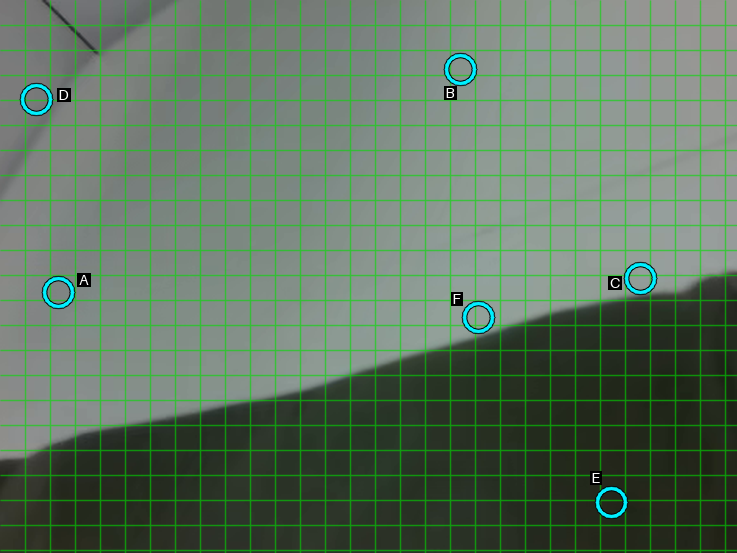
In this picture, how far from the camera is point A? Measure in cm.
Approx. 78.7 cm
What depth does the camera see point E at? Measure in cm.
Approx. 30.8 cm
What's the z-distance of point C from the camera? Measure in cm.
Approx. 37.8 cm
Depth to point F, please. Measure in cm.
Approx. 42.4 cm
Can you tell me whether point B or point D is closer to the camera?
Point B
